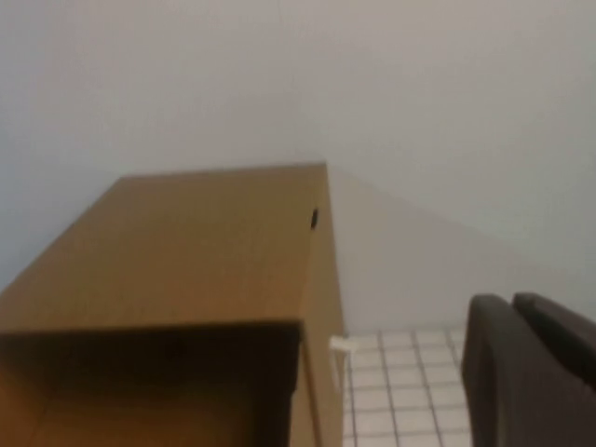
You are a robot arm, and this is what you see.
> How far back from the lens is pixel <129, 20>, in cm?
~60 centimetres
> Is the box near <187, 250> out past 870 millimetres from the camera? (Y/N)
N
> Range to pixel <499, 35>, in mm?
~600 millimetres
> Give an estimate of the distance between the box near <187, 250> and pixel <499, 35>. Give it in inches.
~16 inches
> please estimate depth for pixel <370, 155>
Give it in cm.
~67 centimetres
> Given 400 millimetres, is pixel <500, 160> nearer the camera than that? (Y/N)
N
